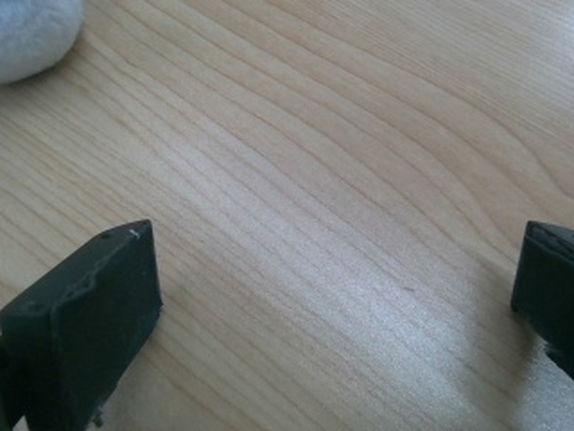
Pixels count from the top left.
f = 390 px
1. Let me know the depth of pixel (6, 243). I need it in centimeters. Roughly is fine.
11 cm
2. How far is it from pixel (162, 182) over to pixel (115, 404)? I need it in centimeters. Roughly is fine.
6 cm
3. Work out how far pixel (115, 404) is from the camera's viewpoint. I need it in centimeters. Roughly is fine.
9 cm
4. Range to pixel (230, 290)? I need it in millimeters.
102 mm
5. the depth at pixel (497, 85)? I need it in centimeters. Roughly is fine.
13 cm
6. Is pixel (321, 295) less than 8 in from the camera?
yes
